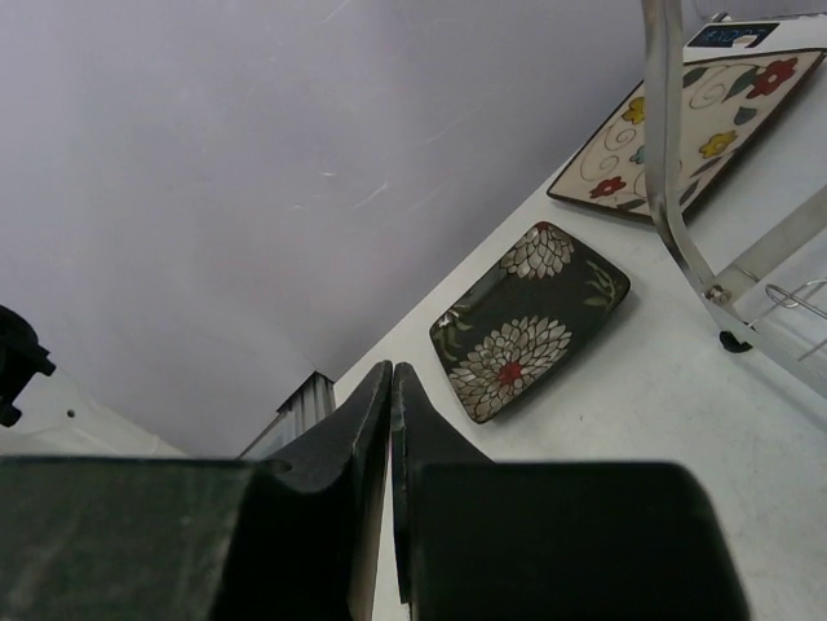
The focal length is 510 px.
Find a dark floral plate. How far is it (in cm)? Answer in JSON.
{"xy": [514, 329], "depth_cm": 53.5}
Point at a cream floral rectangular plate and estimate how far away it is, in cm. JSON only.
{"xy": [733, 93], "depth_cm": 50.8}
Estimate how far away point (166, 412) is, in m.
0.787
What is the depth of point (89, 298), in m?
0.675
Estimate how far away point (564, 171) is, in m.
0.631
